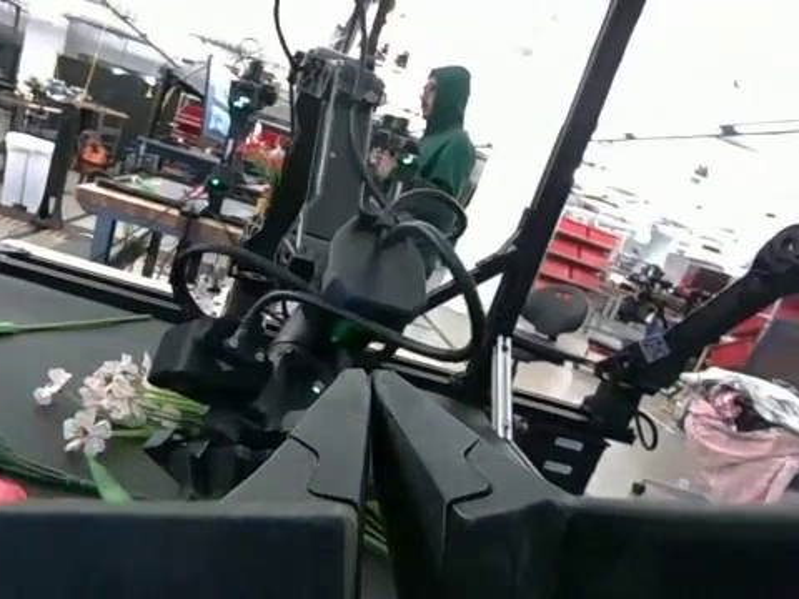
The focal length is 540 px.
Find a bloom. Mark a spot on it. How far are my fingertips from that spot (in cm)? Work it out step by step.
Where the fingertips would meet: at (373, 398), depth ≈ 11.0 cm
Bloom: at (89, 431), depth ≈ 43.0 cm
Forward = object depth - fingertip depth = 43.0 - 11.0 = 32.0 cm
Right of the fingertips ≈ -19.7 cm
Down from the fingertips ≈ 8.3 cm
Straight-line distance = √(forward² + right² + down²) = √(32.0² + (-19.7)² + 8.3²) = 38.5 cm
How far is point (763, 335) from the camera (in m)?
2.980
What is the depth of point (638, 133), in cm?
413.8
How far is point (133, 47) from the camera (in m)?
4.477
